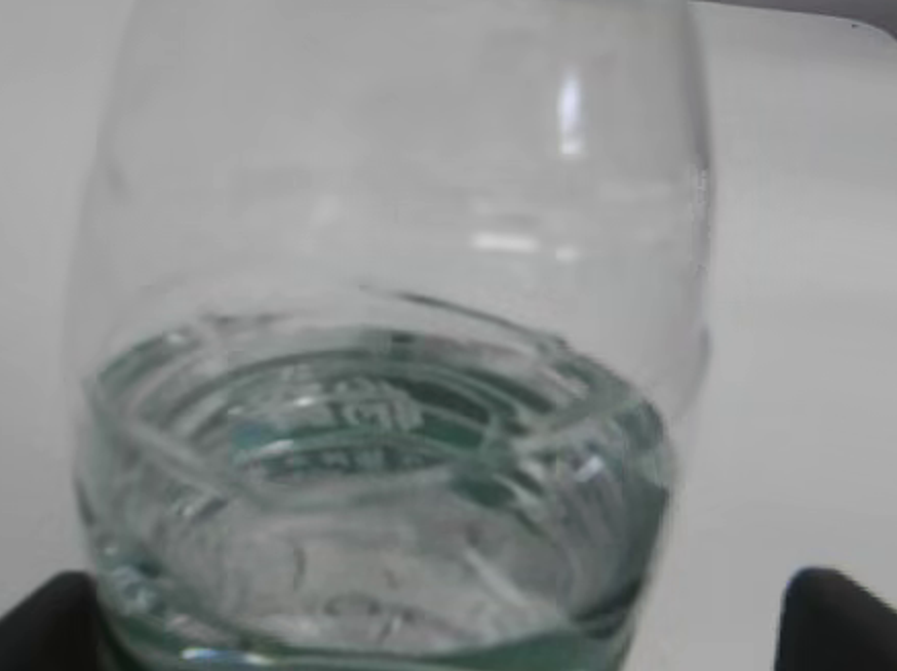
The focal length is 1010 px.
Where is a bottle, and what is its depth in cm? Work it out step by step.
Location: (282, 317)
Opposite edges: (72, 383), (696, 383)
Apparent span = 696 − 72 = 624 px
Real span ≈ 16.6 cm
Distance = focal length × real span ÷ apparent span = 1010 × 16.6 ÷ 624 = 26.9 cm
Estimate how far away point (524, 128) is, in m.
0.432
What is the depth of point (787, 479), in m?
0.253
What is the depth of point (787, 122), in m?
0.480
